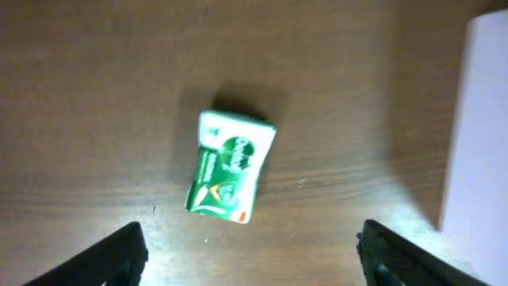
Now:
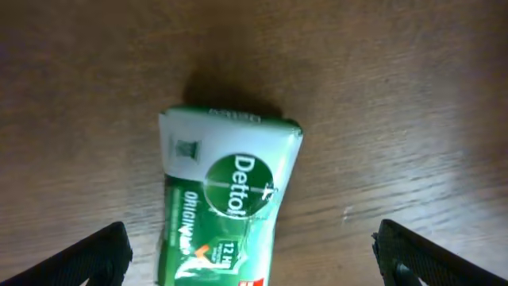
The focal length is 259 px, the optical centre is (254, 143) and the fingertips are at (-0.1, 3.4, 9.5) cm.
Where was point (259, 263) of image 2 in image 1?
[246, 200]
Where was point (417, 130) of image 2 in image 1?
[346, 135]
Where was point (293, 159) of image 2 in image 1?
[268, 142]
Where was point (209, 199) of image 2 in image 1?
[222, 159]
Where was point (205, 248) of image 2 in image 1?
[216, 186]
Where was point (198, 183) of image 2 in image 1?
[217, 149]
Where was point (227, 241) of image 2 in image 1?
[229, 184]
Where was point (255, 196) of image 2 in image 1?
[247, 159]
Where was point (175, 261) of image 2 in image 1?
[198, 193]
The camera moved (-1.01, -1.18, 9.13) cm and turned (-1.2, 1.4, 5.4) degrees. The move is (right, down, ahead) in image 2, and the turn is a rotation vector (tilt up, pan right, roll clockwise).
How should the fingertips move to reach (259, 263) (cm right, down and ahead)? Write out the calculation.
Same point in image 1: (246, 200)
Lens distortion: small
Without the rotation = (246, 200) rotated by (1.2, -1.4, -5.4) degrees = (245, 195)
Shift in y = 195 − 263 = -68 px
Pixels from centre = 195 − 143 = 52 px
Depth = (focal length × move down − pixels from centre × move ahead) / shift = (259 × (-1.18) − 52 × 9.13) / (-68) = (-305.62 − 474.76) / (-68) = -780.38 / (-68) = 11.5 cm
Right of the camera = (x − centre x) × depth / focal length = (259 − 254) × 11.5 / 259 = 0.2 cm
Down from the camera = (y − centre y) × depth / focal length = (263 − 143) × 11.5 / 259 = 5.3 cm
From the fingertips = (right, down, depth) − fingertips = (0.2, 5.3, 11.5) − (-0.1, 3.4, 9.5) = (0.3, 1.9, 2.0) cm
Between the fingers? no
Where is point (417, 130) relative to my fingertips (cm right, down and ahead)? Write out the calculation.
Same point in image 1: (346, 135)
Lens distortion: small
Without the rotation = (346, 135) rotated by (1.2, -1.4, -5.4) degrees = (338, 121)
Shift in x = 338 − 417 = -79 px
Pixels from centre = 338 − 254 = 84 px
Depth = (focal length × move right − pixels from centre × move ahead) / shift = (259 × (-1.01) − 84 × 9.13) / (-79) = (-261.59 − 766.92) / (-79) = -1028.51 / (-79) = 13.0 cm
Right of the camera = (x − centre x) × depth / focal length = (417 − 254) × 13.0 / 259 = 8.2 cm
Down from the camera = (y − centre y) × depth / focal length = (130 − 143) × 13.0 / 259 = -0.7 cm
From the fingertips = (right, down, depth) − fingertips = (8.2, -0.7, 13.0) − (-0.1, 3.4, 9.5) = (8.3, -4.1, 3.5) cm
Between the fingers? no
